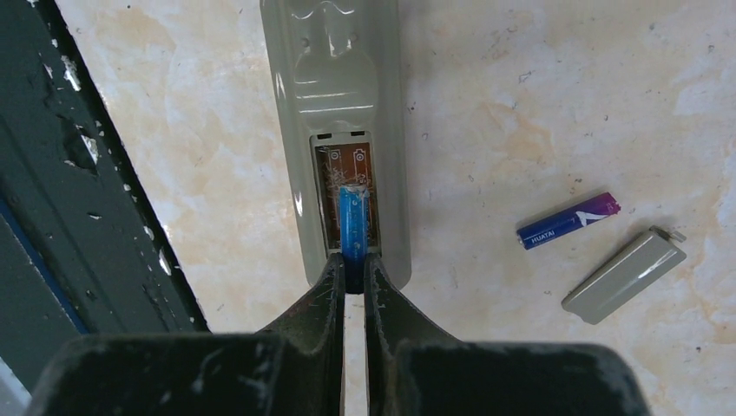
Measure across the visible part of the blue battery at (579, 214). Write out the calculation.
Physical span ≈ 4.4 cm
Edges: (519, 241), (615, 200)
Span in pixels = √((615 − 519)² + (241 − 200)²) = 104 px
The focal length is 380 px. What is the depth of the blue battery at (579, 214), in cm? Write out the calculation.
Distance = focal length × physical span / span in pixels = 380 × 4.4 / 104 = 16.1 cm
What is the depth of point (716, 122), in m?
0.157
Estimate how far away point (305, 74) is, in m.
0.133
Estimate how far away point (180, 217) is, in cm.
18.2
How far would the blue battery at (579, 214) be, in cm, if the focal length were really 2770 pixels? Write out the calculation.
Distance = focal length × physical span / span in pixels = 2770 × 4.4 / 104 = 117.2 cm
